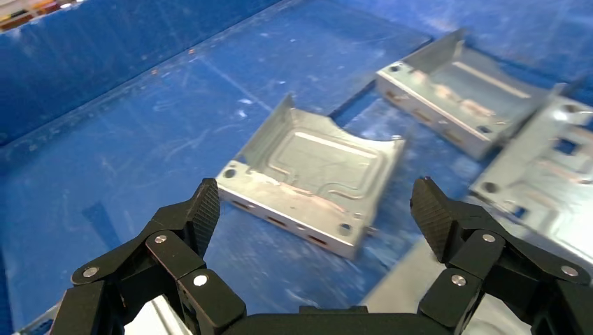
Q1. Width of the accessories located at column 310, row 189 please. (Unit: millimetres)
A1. 110 mm

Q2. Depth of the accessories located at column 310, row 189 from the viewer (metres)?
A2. 0.224 m

